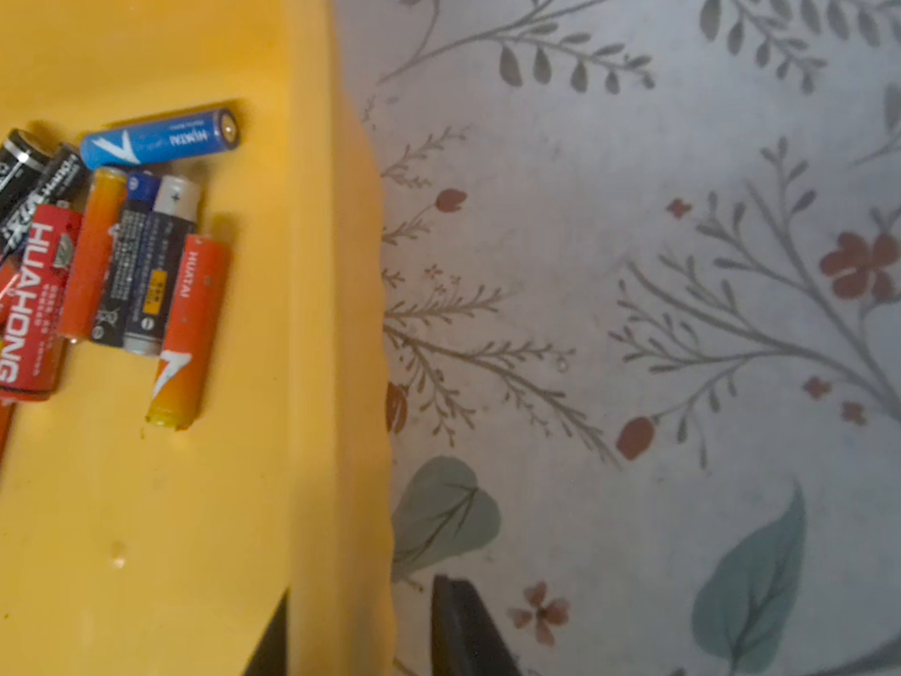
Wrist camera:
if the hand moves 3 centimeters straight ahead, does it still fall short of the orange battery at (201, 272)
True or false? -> True.
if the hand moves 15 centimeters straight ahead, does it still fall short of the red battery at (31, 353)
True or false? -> False.
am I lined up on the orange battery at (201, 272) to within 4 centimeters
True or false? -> False.
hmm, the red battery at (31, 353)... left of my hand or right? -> left
